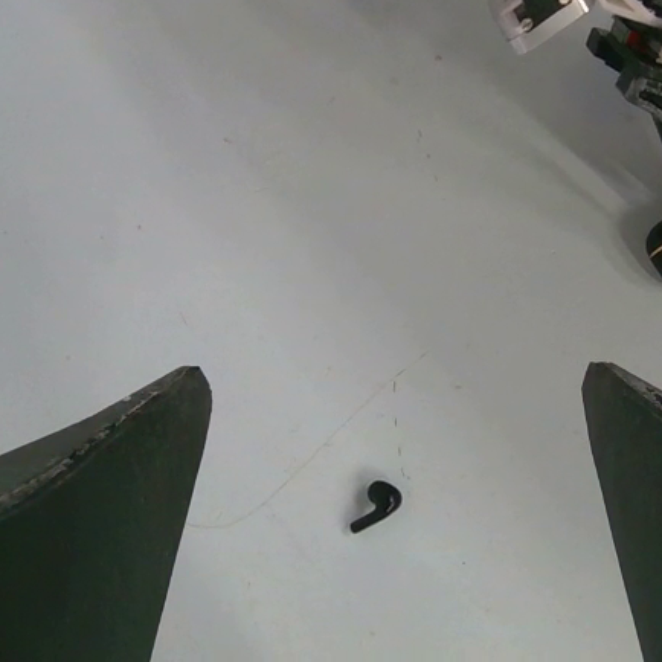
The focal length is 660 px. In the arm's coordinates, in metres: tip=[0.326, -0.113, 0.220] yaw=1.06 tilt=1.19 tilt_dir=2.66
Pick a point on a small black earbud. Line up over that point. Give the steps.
Small black earbud: at (385, 494)
Going straight down, the gripper lands at: (421, 456)
Gap right in the image ≈ -0.017 m
Gap up in the image ≈ -0.020 m
Image right, in the arm's axes = (cos(yaw), sin(yaw)) = (cos(1.06), sin(1.06)) = (0.489, 0.872)
Image up, in the arm's axes = (-sin(yaw), cos(yaw)) = (-0.872, 0.489)
Move = gap right * image right + gap up * image up = -0.017 * (0.489, 0.872) + (-0.020) * (-0.872, 0.489) = (0.009, -0.025) m
Goal = tip + move = (0.326, -0.113) + (0.009, -0.025) = (0.335, -0.138) m
Length of the move = sqrt(0.009^2 + (-0.025)^2) = 0.027 m
Lined up to begin with (within 0.02 m)? 0.027 >= 0.02, so no
